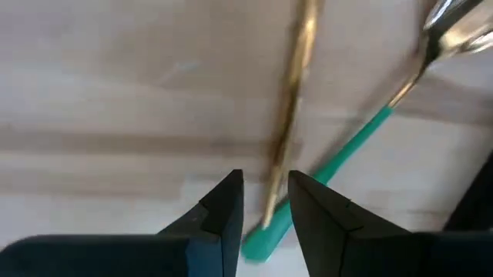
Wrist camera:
How far left or right, up or down, and forward or back must the fingertips move to reach the gold utensil located at 291,100?
[A] right 1.1 cm, up 3.1 cm, forward 2.2 cm
[B] right 1.1 cm, down 3.1 cm, forward 2.2 cm
A
